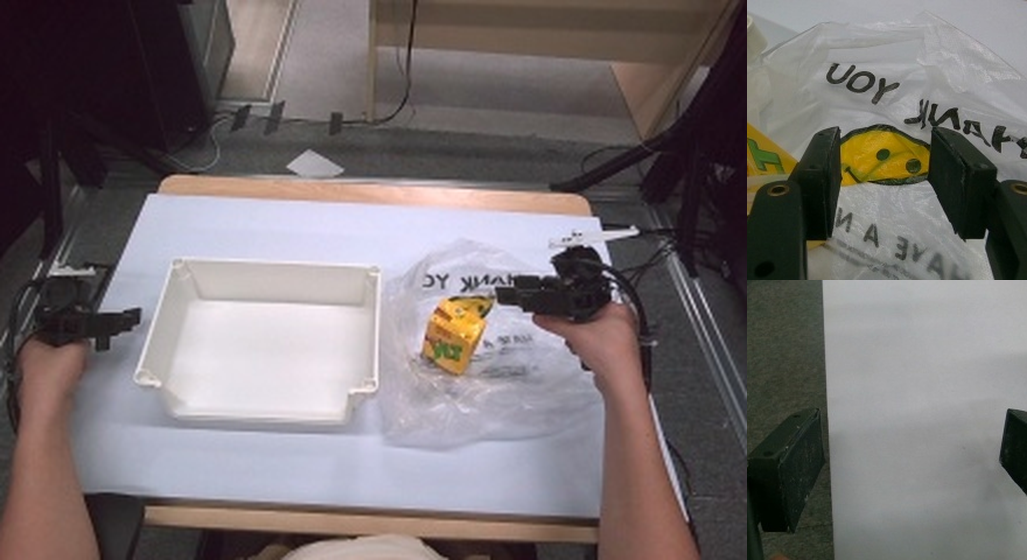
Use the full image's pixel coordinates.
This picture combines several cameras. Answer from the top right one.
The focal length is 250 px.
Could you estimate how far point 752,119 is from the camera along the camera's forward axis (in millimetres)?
221

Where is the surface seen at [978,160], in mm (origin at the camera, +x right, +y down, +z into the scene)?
(27, 6, 78)

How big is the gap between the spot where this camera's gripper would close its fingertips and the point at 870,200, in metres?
0.09

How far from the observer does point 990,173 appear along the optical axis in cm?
7.4

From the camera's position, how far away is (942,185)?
0.309ft

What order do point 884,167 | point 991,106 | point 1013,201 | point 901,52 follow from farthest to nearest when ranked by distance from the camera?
point 901,52 > point 884,167 > point 991,106 > point 1013,201

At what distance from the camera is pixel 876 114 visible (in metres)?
0.23

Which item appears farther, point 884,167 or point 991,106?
point 884,167

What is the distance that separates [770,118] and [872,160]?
0.350 feet

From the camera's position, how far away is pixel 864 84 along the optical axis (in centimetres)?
23.5

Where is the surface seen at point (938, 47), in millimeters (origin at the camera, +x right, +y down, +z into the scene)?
(37, -66, 182)

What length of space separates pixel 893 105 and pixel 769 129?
0.12 meters

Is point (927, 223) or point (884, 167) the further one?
point (884, 167)

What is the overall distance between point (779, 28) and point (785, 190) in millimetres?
314

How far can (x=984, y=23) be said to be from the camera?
0.26m

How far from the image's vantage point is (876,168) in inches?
8.13

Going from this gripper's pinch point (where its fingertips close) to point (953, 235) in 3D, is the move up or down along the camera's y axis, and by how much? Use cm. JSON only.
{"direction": "down", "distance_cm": 5.8}

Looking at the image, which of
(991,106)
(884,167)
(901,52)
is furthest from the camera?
(901,52)

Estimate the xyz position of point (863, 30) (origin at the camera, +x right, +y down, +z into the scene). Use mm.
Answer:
(-18, -81, 188)

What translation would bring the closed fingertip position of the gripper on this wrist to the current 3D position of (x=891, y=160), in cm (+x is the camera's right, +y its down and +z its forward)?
(0.1, 1.0, 9.4)

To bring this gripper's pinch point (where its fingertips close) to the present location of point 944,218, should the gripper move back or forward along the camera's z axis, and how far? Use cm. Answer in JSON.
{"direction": "forward", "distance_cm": 6.7}

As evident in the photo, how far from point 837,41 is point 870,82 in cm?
5.5

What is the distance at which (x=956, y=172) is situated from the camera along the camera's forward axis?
0.269 feet

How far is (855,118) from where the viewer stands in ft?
0.76

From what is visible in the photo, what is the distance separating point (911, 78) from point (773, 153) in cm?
13.3

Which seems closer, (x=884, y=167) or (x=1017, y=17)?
(x=884, y=167)

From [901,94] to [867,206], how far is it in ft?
0.33
